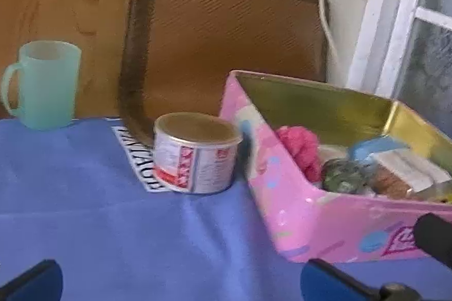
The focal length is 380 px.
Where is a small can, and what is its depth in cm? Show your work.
Pixel: (196, 153)
Opposite edges: (153, 149), (237, 157)
Size in the image = √((237 - 153)² + (157 - 149)²) = 84 px
Physical size ≈ 8.1 cm
Distance from the camera = focal length × physical size / size in the image = 380 × 8.1 / 84 = 36.6 cm
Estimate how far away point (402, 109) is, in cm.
54.1
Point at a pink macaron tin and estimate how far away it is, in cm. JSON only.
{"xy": [347, 227], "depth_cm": 27.8}
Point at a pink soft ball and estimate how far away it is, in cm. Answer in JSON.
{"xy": [301, 145], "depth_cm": 36.5}
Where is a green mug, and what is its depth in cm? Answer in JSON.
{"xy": [42, 84], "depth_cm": 42.3}
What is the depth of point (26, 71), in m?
0.41
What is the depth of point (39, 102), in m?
0.43
